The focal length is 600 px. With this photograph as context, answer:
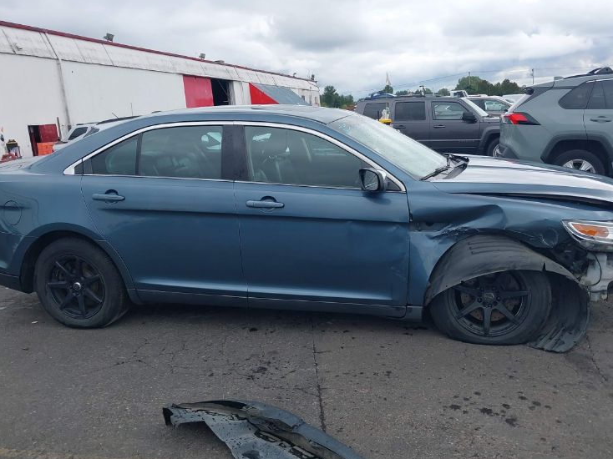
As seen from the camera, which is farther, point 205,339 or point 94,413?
point 205,339

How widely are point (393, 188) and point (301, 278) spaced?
906 millimetres

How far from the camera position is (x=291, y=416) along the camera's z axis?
3.15 metres

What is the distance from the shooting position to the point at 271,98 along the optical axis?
3299cm

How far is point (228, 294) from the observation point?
445 centimetres

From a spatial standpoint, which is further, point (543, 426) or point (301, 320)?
point (301, 320)

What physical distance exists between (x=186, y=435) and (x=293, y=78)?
4822 cm

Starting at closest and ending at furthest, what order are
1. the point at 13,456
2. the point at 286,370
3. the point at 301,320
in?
the point at 13,456 < the point at 286,370 < the point at 301,320

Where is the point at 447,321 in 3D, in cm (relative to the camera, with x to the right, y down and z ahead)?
(98, 64, 419)

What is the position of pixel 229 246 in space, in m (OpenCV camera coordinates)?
(-0.55, 0.12, 4.35)

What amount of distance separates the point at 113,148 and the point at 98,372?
169 centimetres

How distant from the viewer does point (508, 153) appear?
9758 mm

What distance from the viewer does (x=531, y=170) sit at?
4606 millimetres

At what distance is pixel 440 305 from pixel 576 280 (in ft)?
2.97

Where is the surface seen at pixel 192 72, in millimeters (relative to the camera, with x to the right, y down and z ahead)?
(-5644, -7804, 30169)

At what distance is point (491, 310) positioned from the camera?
411 centimetres

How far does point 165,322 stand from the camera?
4.90 m

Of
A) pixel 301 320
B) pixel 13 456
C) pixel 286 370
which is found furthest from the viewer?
pixel 301 320

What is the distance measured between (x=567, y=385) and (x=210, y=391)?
217 cm

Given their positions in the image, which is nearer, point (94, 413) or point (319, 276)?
point (94, 413)

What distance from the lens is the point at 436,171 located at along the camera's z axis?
4624mm

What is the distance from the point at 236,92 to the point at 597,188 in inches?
1269

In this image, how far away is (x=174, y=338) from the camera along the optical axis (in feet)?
15.0
